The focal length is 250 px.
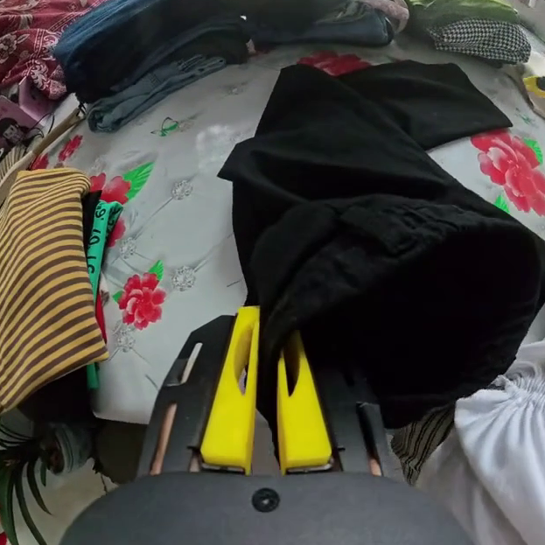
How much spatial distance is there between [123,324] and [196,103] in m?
0.395

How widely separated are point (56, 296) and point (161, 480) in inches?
10.44

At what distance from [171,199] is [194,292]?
146 mm

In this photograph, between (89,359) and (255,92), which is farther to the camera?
(255,92)

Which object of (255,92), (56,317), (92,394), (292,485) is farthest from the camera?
(255,92)

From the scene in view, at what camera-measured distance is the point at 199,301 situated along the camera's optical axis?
29.3cm

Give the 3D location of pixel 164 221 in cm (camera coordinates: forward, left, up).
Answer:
(32.9, 15.2, 7.5)

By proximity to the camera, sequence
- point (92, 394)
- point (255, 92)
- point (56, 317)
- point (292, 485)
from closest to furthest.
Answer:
point (292, 485) → point (56, 317) → point (92, 394) → point (255, 92)

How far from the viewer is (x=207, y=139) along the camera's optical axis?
0.357m

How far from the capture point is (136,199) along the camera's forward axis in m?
0.347

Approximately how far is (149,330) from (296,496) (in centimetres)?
30.1

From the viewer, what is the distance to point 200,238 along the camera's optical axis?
1.034 feet

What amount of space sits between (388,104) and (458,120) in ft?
0.393

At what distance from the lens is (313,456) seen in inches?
2.15

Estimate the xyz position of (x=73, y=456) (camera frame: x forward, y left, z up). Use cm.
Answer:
(53.7, 72.7, -62.6)

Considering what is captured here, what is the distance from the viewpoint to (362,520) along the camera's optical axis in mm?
34

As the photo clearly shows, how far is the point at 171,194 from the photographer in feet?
1.112

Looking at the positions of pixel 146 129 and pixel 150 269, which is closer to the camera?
pixel 150 269

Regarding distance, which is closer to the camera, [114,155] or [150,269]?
[150,269]

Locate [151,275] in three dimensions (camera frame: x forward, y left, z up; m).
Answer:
(0.312, 0.164, 0.000)

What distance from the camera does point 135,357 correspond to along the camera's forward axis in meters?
0.281

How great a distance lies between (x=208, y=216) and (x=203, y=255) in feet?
0.181

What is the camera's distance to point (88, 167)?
390 millimetres
